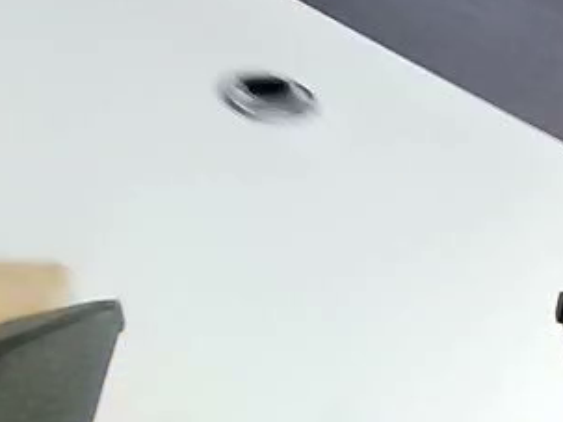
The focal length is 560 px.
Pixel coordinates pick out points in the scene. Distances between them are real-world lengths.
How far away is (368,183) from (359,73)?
0.364 feet

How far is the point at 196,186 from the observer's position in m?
0.274

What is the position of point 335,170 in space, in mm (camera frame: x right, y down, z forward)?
(29, -21, 295)

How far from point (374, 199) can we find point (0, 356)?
22.6cm

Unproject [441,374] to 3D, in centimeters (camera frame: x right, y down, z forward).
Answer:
(6.1, 6.3, 20.7)

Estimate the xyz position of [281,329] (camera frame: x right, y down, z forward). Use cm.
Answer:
(0.0, 4.6, 21.6)

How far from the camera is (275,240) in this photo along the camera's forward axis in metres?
0.252

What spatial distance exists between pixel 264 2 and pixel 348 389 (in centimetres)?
31.9

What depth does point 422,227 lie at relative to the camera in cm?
26.9

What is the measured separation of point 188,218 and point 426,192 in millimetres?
122

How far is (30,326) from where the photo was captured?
0.079 meters

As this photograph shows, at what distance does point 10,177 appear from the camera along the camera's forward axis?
26.4 centimetres

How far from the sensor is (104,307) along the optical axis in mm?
97

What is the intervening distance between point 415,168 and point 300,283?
110mm

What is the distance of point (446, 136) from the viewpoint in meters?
0.329

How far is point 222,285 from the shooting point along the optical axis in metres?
0.230

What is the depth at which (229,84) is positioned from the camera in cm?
34.5

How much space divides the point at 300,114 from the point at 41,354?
26.6 centimetres
